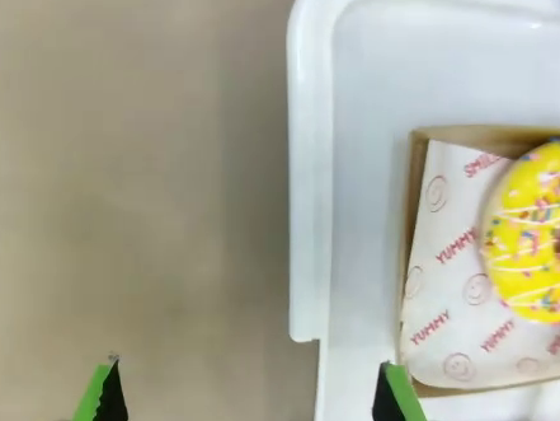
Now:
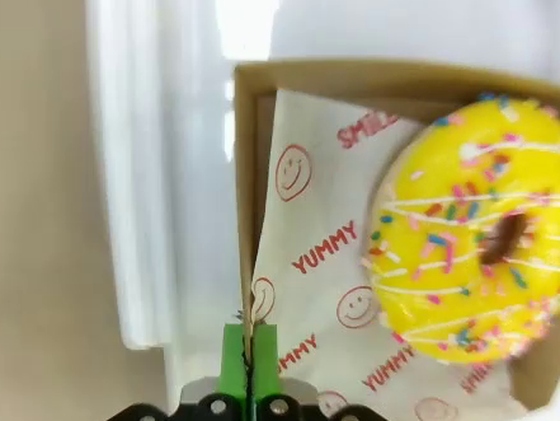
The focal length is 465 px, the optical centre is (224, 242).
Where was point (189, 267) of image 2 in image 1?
[344, 267]
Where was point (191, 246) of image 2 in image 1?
[346, 250]
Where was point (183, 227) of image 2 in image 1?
[342, 236]
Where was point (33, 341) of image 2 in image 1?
[194, 338]
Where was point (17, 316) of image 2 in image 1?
[180, 317]
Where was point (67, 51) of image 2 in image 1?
[244, 97]
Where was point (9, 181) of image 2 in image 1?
[186, 202]
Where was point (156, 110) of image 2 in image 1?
[332, 149]
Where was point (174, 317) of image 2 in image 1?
[332, 306]
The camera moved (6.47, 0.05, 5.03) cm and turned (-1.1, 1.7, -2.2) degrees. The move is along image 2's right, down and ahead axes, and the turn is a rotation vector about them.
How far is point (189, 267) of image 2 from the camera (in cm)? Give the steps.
Match in image 1: (344, 267)
Lens distortion: small
Without the rotation = (344, 267) rotated by (1.1, -1.7, 2.2) degrees = (328, 262)
Parallax in x = 328 − 189 = 139 px
Pixels from centre = 328 − 224 = 104 px
Depth = (focal length × move right − pixels from centre × move ahead) ÷ parallax = (465 × 6.47 − 104 × 5.03) ÷ 139 = (3008.55 − 523.12) ÷ 139 = 2485.43 ÷ 139 = 17.9 cm
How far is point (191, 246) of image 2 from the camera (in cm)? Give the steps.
Match in image 1: (346, 250)
Lens distortion: small
Without the rotation = (346, 250) rotated by (1.1, -1.7, 2.2) degrees = (331, 245)
Parallax in x = 331 − 191 = 140 px
Pixels from centre = 331 − 224 = 107 px
Depth = (focal length × move right − pixels from centre × move ahead) ÷ parallax = (465 × 6.47 − 107 × 5.03) ÷ 140 = (3008.55 − 538.21) ÷ 140 = 2470.34 ÷ 140 = 17.6 cm
